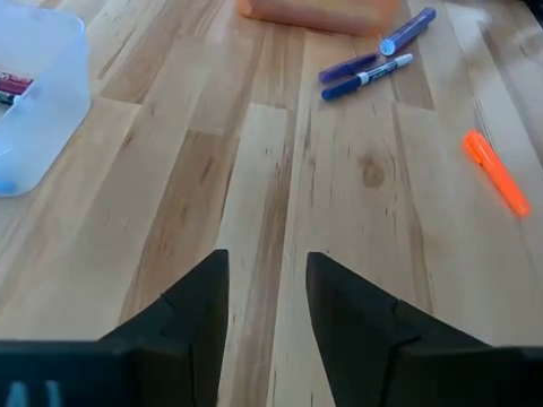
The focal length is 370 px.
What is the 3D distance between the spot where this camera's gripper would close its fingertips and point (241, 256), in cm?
12.8

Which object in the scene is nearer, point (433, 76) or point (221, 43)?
point (221, 43)

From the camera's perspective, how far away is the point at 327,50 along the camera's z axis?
40.3 centimetres

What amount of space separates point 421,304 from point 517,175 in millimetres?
172

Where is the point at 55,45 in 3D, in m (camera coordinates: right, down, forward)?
(-0.163, -0.120, 0.264)

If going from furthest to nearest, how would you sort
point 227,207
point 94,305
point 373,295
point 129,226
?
point 227,207 > point 129,226 > point 94,305 > point 373,295

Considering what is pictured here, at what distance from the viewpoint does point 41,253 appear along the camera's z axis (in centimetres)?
21.0

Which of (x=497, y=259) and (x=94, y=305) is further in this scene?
(x=497, y=259)

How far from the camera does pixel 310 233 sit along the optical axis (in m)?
0.256

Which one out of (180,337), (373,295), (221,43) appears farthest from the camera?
(221,43)

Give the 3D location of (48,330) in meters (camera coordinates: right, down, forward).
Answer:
(-0.120, 0.069, 0.186)

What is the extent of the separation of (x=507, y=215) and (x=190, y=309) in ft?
1.000

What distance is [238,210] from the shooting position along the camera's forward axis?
0.256m

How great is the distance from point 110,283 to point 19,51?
0.207 metres

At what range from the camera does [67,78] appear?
0.238m

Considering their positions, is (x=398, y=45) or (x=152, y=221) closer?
(x=152, y=221)

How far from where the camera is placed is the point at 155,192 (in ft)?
0.826

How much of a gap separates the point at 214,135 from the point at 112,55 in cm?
14.0

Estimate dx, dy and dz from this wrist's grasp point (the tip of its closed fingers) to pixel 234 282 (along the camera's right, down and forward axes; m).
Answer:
(-0.024, 0.028, 0.114)

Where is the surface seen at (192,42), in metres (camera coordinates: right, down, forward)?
(-0.081, -0.165, 0.371)

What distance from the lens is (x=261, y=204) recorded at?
0.863ft

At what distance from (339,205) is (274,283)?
8.3 centimetres

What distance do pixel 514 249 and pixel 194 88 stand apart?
28.6 centimetres

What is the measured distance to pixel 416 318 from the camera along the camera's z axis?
70 millimetres

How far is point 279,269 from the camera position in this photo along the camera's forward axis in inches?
9.23

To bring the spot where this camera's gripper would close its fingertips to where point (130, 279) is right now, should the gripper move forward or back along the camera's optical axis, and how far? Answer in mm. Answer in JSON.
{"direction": "forward", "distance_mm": 102}

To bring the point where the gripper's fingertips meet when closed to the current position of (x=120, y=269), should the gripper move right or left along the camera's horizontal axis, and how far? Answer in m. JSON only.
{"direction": "left", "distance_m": 0.092}
